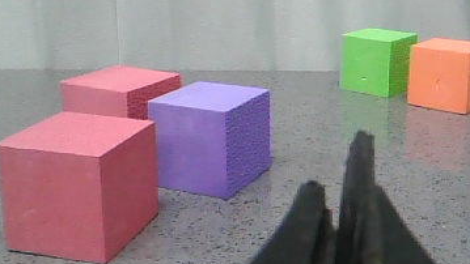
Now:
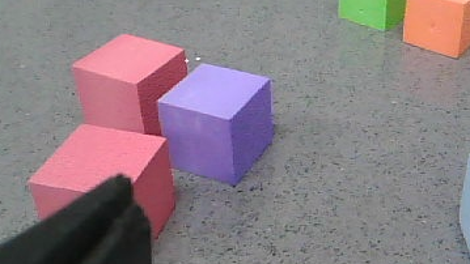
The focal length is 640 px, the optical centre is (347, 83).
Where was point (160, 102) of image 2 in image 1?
[150, 102]
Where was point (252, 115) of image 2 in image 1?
[249, 122]
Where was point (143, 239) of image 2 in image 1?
on the gripper
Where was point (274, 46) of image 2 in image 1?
[273, 107]
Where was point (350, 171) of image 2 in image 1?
hidden
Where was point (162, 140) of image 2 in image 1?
[149, 123]
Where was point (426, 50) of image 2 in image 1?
[432, 109]
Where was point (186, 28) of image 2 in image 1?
hidden
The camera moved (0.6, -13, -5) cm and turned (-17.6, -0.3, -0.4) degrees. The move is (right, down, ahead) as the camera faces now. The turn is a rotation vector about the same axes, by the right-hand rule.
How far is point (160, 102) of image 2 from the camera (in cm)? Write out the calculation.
Match in image 1: (150, 102)
Lens distortion: small
Without the rotation = (150, 102) rotated by (17.6, 0.3, 0.4) degrees = (147, -101)
Parallax in y = -101 - 102 = -203 px
Pixels from centre = -101 - 83 = -184 px
Depth = (focal length * move down - pixels from centre * move ahead) / parallax = (640 * (-13) - (-184) * (-5)) / (-203) = (-8320 - 920) / (-203) = -9240 / (-203) = 45.5 cm
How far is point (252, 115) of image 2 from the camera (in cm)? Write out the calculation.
Match in image 1: (249, 122)
Lens distortion: small
Without the rotation = (249, 122) rotated by (17.6, 0.3, 0.4) degrees = (250, -79)
Parallax in y = -79 - 115 = -194 px
Pixels from centre = -79 - 83 = -162 px
Depth = (focal length * move down - pixels from centre * move ahead) / parallax = (640 * (-13) - (-162) * (-5)) / (-194) = (-8320 - 810) / (-194) = -9130 / (-194) = 47.1 cm
